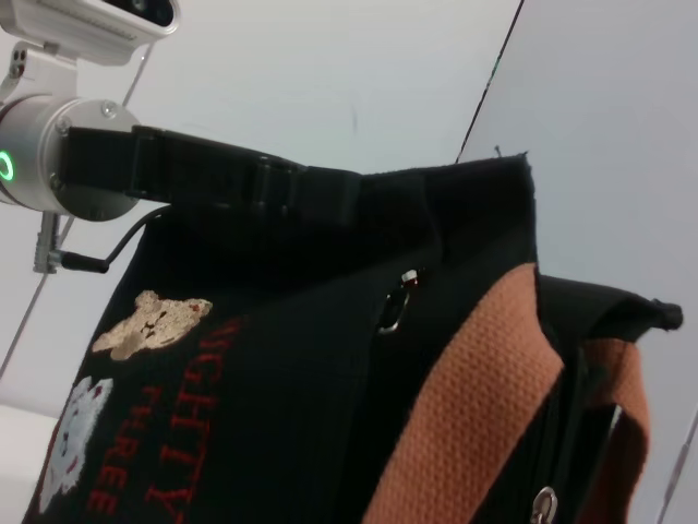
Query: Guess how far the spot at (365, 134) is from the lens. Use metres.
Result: Estimated at 0.732 metres.
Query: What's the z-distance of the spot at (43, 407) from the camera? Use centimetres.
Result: About 60.9 centimetres from the camera.
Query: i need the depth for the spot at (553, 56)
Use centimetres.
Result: I'd say 74.9 centimetres.
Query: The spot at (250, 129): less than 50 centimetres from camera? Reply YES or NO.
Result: NO.
